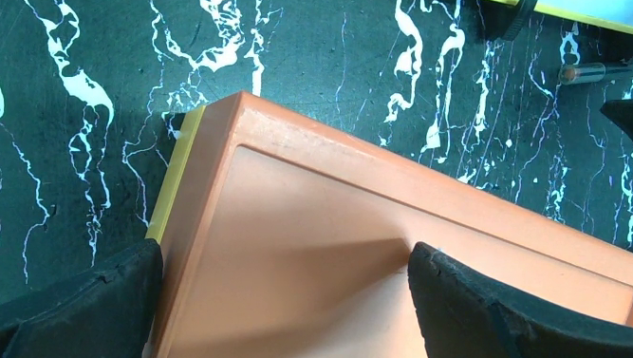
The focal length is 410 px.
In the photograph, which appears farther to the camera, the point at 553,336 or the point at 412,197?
the point at 412,197

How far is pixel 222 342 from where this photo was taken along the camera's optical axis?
127 mm

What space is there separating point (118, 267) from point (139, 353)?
0.031 metres

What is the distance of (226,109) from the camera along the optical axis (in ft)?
0.414

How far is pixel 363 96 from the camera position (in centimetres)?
29.9

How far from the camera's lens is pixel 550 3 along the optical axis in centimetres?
32.2

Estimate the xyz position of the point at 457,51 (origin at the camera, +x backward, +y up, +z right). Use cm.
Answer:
(-32.8, 9.8, 10.9)

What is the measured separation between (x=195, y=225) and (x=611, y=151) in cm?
44.0

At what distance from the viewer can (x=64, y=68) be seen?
0.727 ft

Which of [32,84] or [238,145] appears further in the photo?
[32,84]

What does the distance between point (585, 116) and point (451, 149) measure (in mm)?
156

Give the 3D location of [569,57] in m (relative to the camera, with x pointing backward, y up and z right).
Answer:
(-0.378, 0.107, 0.223)

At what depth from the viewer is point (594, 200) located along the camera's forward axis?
414 millimetres

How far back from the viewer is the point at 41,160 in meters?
0.221

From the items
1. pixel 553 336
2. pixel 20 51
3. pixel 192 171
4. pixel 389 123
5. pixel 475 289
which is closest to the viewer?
pixel 553 336

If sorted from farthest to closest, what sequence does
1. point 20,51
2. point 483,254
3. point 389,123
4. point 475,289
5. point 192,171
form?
1. point 389,123
2. point 20,51
3. point 483,254
4. point 192,171
5. point 475,289

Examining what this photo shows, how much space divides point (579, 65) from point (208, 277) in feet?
1.231

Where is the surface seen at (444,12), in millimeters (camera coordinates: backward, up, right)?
(-319, 124, 96)

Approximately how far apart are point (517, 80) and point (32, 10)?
0.351m

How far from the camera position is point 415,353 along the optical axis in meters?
0.160

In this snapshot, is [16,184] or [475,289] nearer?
[475,289]

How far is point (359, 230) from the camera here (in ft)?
0.462

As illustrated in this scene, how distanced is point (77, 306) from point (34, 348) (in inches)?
0.60
